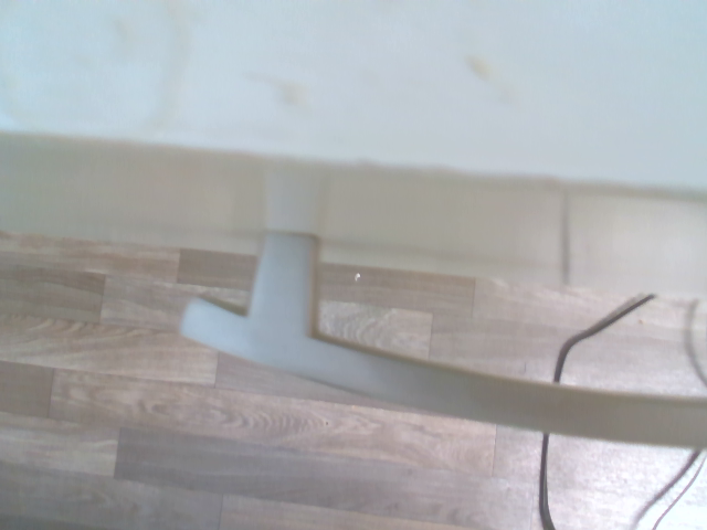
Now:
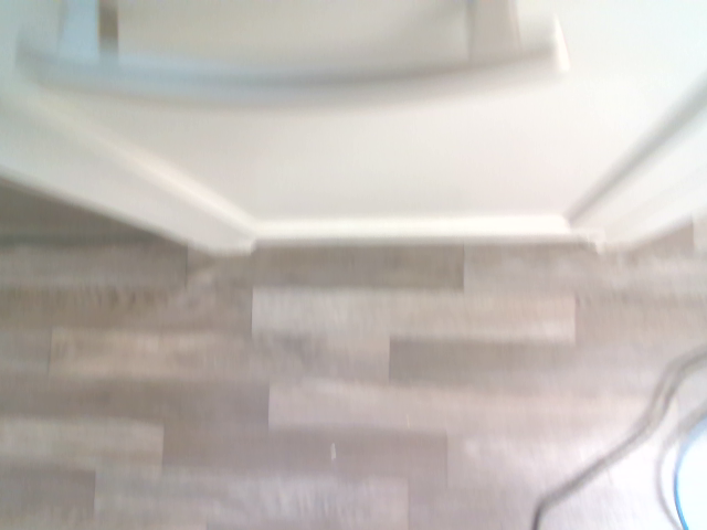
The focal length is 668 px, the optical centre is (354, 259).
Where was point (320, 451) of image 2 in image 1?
[345, 275]
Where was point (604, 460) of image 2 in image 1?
[636, 302]
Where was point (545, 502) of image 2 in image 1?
[571, 340]
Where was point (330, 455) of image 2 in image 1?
[354, 280]
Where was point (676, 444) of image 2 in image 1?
out of view
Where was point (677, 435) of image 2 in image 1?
out of view
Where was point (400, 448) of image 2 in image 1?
[427, 278]
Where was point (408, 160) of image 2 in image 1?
out of view
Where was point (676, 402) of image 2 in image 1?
out of view
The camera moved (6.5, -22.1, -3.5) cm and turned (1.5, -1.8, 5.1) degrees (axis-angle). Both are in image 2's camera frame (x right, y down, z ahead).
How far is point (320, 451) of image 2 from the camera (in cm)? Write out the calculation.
In image 1: (345, 275)
Lens distortion: small
Without the rotation = (345, 275) rotated by (-1.5, 1.8, -5.1) degrees = (368, 292)
Shift in y = 292 - 451 = -159 px
Pixels from centre = 292 - 259 = 33 px
Depth = (focal length * move down - pixels from centre * move ahead) / shift = (668 * (-22.1) - 33 * (-3.5)) / (-159) = (-14762.8 - (-115.5)) / (-159) = -14647.3 / (-159) = 92.1 cm
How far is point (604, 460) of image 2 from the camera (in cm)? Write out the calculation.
In image 1: (636, 302)
Lens distortion: small
Without the rotation = (636, 302) rotated by (-1.5, 1.8, -5.1) degrees = (665, 294)
Shift in y = 294 - 460 = -166 px
Pixels from centre = 294 - 259 = 35 px
Depth = (focal length * move down - pixels from centre * move ahead) / shift = (668 * (-22.1) - 35 * (-3.5)) / (-166) = (-14762.8 - (-122.5)) / (-166) = -14640.3 / (-166) = 88.2 cm
